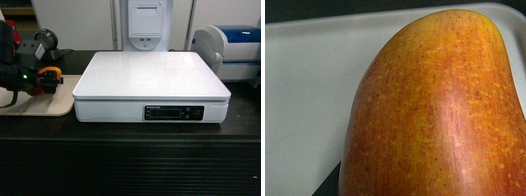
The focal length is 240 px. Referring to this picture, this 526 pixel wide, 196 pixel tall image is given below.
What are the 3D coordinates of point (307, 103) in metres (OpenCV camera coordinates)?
(-0.062, 0.004, 0.167)

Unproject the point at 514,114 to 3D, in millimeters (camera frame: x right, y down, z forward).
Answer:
(33, 5, 64)

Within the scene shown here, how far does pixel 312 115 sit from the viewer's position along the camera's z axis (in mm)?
162

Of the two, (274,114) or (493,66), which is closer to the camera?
(493,66)

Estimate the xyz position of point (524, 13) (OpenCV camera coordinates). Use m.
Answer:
(0.102, -0.067, 0.182)

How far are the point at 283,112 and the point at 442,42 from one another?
137 mm

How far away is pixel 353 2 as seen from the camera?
206 mm

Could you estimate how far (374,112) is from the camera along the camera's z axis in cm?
6.3

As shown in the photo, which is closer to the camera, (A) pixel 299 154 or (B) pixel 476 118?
(B) pixel 476 118

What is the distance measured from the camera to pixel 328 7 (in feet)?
0.67

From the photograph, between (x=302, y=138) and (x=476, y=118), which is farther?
(x=302, y=138)

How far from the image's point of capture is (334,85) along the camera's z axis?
0.17 meters

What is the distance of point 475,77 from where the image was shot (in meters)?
0.06

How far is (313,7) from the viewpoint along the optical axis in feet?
0.68

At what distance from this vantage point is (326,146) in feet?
0.50

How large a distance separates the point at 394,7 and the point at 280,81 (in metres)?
0.11

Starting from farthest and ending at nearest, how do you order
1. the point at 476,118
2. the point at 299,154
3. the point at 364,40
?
the point at 364,40 → the point at 299,154 → the point at 476,118

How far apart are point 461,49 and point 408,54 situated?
0.049 feet

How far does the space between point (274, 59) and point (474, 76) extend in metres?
0.17

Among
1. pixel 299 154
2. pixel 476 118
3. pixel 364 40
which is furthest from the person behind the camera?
pixel 364 40

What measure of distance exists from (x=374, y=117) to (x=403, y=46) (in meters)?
0.02

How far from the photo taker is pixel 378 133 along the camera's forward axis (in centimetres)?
6.0

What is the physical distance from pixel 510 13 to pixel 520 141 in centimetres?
14.8
